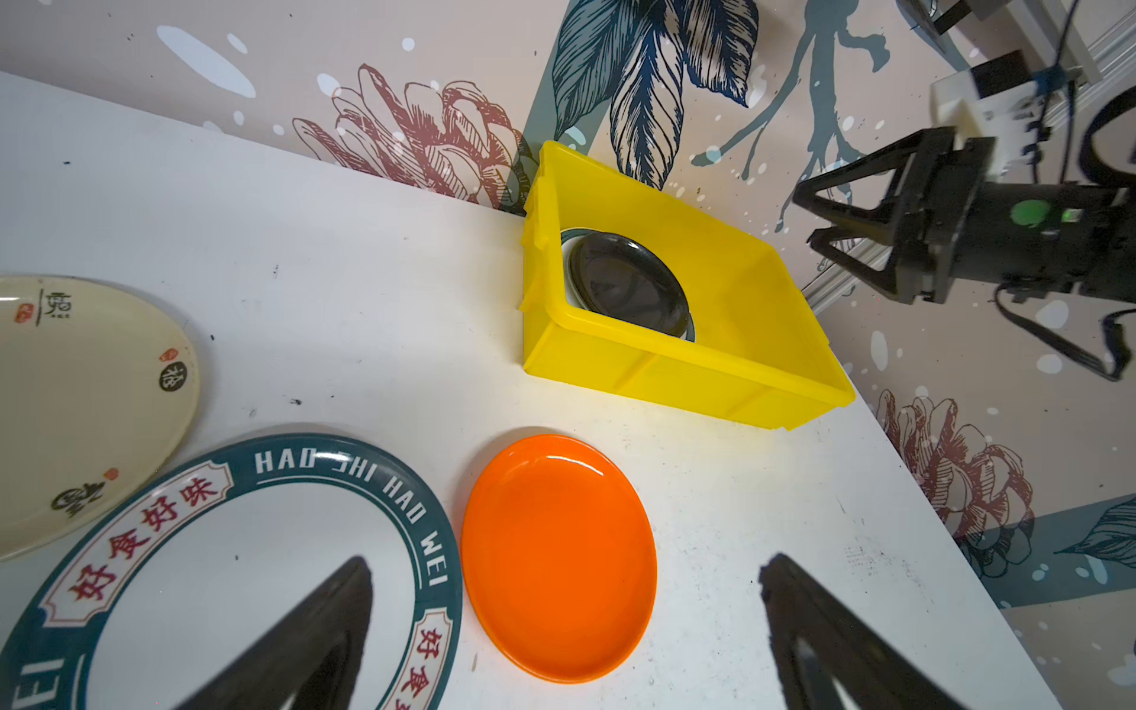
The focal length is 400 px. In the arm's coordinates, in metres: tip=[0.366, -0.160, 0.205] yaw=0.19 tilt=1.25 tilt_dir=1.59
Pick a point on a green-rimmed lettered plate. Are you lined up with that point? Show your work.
Green-rimmed lettered plate: pixel (247, 584)
Where the gripper would land, going straight down: (412, 662)
Error right in the picture: about -0.090 m
Error up in the picture: about 0.026 m
Picture right, in the arm's axes = (cos(yaw), sin(yaw)) = (cos(0.19), sin(0.19)) = (0.982, 0.189)
Picture up, in the arm's axes = (-sin(yaw), cos(yaw)) = (-0.189, 0.982)
Move = error right * picture right + error up * picture up = -0.090 * (0.982, 0.189) + 0.026 * (-0.189, 0.982) = (-0.093, 0.009) m
Goal = tip + move = (0.366, -0.160) + (-0.093, 0.009) = (0.273, -0.151) m
Distance to move = sqrt((-0.093)^2 + 0.009^2) = 0.093 m
Lined up (within 0.02 m)? 0.093 >= 0.02, so no
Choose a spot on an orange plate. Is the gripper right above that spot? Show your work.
Orange plate: pixel (560, 542)
Where the gripper would land, going straight down: (412, 662)
Error right in the picture: about 0.090 m
Error up in the picture: about 0.071 m
Picture right, in the arm's axes = (cos(yaw), sin(yaw)) = (cos(0.19), sin(0.19)) = (0.982, 0.189)
Picture up, in the arm's axes = (-sin(yaw), cos(yaw)) = (-0.189, 0.982)
Move = error right * picture right + error up * picture up = 0.090 * (0.982, 0.189) + 0.071 * (-0.189, 0.982) = (0.075, 0.087) m
Goal = tip + move = (0.366, -0.160) + (0.075, 0.087) = (0.441, -0.073) m
Distance to move = sqrt(0.075^2 + 0.087^2) = 0.115 m
Lined up (within 0.02 m)? 0.115 >= 0.02, so no
